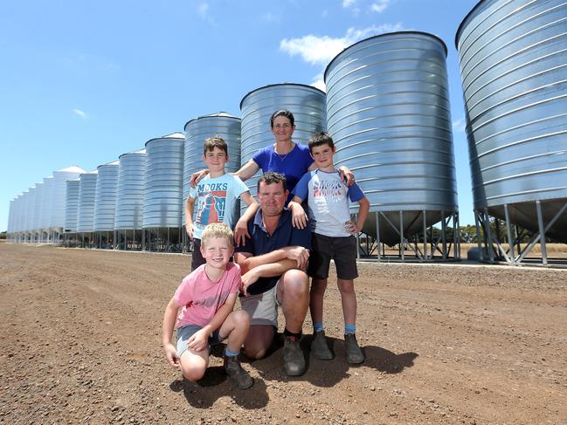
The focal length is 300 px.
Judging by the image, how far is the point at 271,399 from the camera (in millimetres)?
2180

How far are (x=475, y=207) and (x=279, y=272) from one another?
13.5 m

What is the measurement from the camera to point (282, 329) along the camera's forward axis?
152 inches

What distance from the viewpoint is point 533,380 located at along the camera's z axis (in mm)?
2496

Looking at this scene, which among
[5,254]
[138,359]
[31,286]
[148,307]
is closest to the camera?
[138,359]

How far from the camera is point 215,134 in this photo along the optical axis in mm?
26766

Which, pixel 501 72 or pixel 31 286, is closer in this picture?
pixel 31 286

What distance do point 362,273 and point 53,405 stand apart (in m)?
9.04

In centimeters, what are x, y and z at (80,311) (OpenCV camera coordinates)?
(-315, 153, 459)

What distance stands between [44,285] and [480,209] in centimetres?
1537

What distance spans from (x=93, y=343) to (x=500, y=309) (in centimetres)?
614

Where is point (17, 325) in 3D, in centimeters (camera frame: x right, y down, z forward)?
(-346, 146, 384)

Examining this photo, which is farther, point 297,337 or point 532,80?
point 532,80

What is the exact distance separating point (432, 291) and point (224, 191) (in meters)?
5.90

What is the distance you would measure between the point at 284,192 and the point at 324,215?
0.51 m

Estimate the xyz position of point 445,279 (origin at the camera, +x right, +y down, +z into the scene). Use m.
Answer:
(4.63, 1.92, 8.42)

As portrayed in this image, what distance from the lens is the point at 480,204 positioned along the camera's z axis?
1266 cm

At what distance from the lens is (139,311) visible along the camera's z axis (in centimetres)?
468

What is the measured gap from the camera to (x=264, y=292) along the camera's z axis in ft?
9.74

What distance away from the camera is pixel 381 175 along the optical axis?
13.7 m

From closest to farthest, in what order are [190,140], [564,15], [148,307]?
1. [148,307]
2. [564,15]
3. [190,140]

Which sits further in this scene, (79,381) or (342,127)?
(342,127)

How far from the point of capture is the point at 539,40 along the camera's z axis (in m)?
10.2
